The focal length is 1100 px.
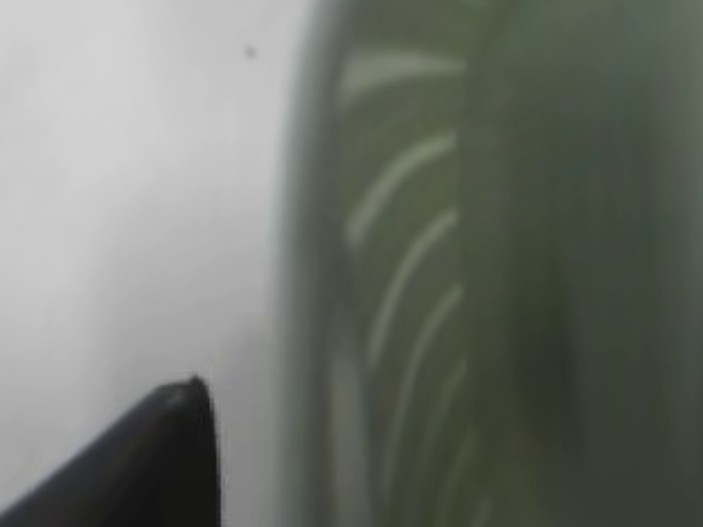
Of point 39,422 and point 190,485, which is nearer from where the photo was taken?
point 190,485

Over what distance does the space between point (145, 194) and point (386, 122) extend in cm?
3.0

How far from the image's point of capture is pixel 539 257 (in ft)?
0.456

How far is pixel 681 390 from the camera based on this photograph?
140 millimetres

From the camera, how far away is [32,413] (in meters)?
0.140

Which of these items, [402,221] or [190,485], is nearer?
[190,485]

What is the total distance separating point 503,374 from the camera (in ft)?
0.471

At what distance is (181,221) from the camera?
5.28 inches

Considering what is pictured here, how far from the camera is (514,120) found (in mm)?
136

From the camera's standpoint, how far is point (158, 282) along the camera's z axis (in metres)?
0.136

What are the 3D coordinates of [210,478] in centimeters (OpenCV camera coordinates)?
(-1.4, 2.2, 12.0)

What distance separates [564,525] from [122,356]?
6.1 centimetres

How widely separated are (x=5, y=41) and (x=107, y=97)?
1.3cm

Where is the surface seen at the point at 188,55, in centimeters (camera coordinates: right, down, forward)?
(-1.9, -2.4, 13.0)

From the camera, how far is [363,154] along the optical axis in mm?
135

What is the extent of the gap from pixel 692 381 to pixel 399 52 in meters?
0.056

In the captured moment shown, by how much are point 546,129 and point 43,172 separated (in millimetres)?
60

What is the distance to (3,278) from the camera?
0.447 feet

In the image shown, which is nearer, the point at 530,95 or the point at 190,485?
the point at 190,485

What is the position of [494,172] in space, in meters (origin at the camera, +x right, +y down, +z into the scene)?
(0.018, -0.011, 0.138)
